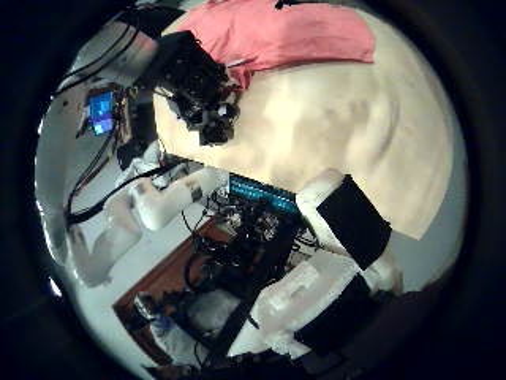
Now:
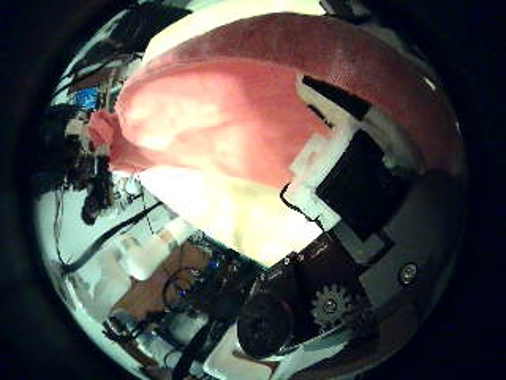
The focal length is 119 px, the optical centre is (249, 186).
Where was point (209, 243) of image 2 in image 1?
[238, 199]
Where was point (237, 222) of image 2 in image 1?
[269, 134]
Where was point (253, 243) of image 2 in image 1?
[289, 158]
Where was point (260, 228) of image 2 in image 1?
[294, 132]
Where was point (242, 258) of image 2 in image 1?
[276, 206]
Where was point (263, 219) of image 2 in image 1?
[295, 117]
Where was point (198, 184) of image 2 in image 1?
hidden
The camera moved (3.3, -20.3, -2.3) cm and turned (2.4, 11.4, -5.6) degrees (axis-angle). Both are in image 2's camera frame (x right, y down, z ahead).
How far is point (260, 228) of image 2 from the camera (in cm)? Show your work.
Same point in image 1: (294, 132)
Lens distortion: too large to triangulate
Depth ≈ 28.0 cm
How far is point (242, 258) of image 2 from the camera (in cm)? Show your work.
Same point in image 1: (276, 206)
Lens distortion: too large to triangulate
Depth ≈ 44.5 cm
